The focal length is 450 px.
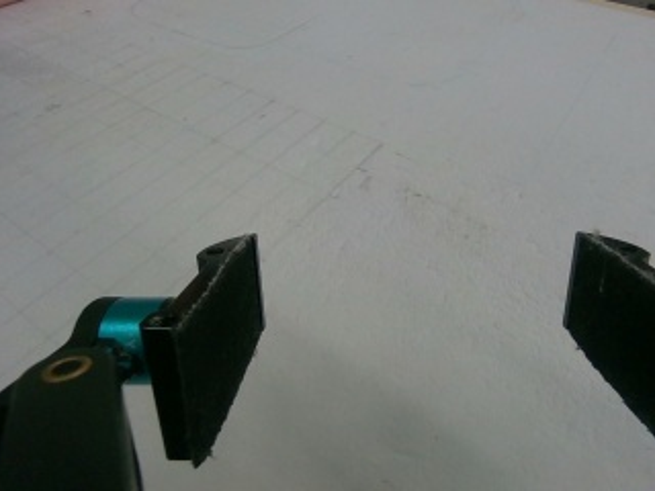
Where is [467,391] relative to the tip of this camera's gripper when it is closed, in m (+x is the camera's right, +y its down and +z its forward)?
(0.028, 0.043, 0.036)

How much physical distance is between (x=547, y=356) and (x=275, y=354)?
9.7 centimetres

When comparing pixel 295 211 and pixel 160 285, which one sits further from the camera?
pixel 295 211

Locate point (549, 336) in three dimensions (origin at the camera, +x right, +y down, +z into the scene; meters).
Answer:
(0.082, 0.034, 0.157)

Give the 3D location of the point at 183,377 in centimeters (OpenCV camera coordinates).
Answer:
(-2.1, 2.0, 6.9)

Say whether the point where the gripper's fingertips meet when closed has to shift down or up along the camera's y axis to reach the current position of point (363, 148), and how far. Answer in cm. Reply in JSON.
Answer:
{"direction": "up", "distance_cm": 5.8}

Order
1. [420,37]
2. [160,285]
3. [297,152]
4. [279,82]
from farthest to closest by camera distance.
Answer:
[420,37] > [279,82] > [297,152] > [160,285]

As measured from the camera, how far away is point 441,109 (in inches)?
10.13

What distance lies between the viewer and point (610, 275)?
8.3 centimetres

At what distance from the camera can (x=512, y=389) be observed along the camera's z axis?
0.146 metres

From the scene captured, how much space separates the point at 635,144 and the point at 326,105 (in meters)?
0.175

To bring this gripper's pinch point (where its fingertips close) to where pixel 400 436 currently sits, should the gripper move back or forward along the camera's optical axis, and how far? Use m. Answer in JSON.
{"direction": "forward", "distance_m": 0.028}

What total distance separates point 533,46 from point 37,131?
321 millimetres

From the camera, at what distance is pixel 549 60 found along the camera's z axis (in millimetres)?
290

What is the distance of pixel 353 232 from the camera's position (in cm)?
19.8

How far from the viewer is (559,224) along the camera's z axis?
193 mm

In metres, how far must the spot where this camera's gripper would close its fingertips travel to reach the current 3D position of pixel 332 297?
0.068

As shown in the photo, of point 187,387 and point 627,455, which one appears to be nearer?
point 187,387

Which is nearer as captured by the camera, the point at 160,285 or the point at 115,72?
the point at 160,285

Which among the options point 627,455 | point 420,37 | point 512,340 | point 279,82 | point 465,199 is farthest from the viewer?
point 420,37

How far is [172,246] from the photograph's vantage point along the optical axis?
0.652 feet

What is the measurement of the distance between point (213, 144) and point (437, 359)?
0.165 metres

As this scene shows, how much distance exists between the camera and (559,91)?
0.868ft

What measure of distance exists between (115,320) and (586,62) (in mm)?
328

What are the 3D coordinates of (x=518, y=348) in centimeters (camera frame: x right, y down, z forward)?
(6.9, 3.7, 15.5)

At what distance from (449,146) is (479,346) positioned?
0.390 feet

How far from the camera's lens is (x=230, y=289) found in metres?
0.088
